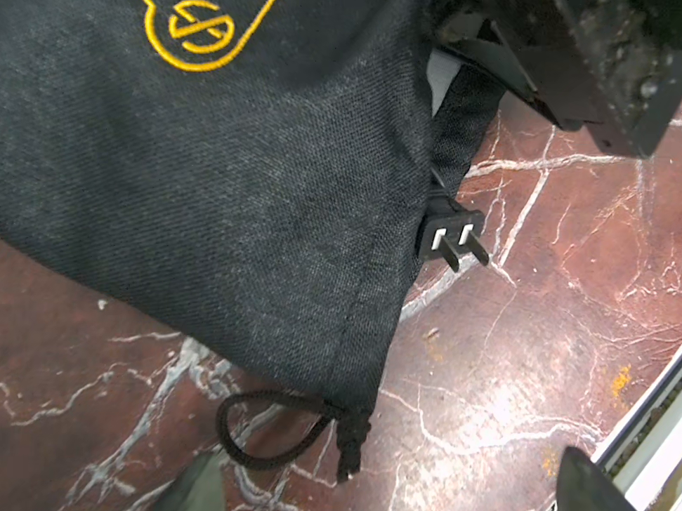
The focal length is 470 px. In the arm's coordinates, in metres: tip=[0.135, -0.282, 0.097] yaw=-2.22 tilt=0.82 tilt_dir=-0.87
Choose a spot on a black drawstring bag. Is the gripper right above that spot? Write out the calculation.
Black drawstring bag: pixel (82, 11)
Going straight down, the gripper lands at: (337, 424)
Error right in the picture ≈ -0.095 m
Error up in the picture ≈ 0.123 m
Picture right, in the arm's axes = (cos(yaw), sin(yaw)) = (cos(-2.22), sin(-2.22)) = (-0.605, -0.797)
Picture up, in the arm's axes = (-sin(yaw), cos(yaw)) = (0.797, -0.605)
Move = error right × picture right + error up × picture up = -0.095 × (-0.605, -0.797) + 0.123 × (0.797, -0.605) = (0.156, 0.001) m
New position = tip + move = (0.135, -0.282) + (0.156, 0.001) = (0.291, -0.281) m
Length of the move = √(0.156² + 0.001²) = 0.156 m
Lined up (within 0.02 m)? 0.156 ≥ 0.02, so no
